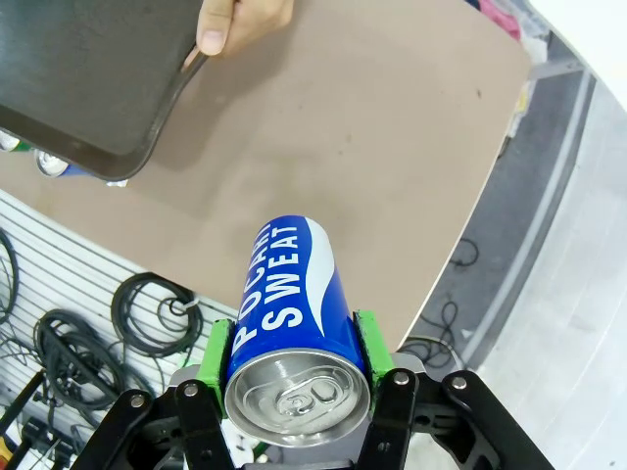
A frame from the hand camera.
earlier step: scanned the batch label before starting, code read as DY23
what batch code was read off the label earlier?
DY23
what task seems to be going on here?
picking up and moving drink cans
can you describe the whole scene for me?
a gripper with green pads is in front of a brown tabletop, with a drink can between its jaws. a person's hand is holding a dark tray at the upper left, with a couple more cans partly hidden by it. coiled black cables sit on a ridged white surface at the lower left, and a grey floor area shows on the right.
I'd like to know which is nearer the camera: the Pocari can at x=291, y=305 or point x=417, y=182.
Pocari can at x=291, y=305
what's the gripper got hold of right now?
it's holding a blue and white pocari sweat can.
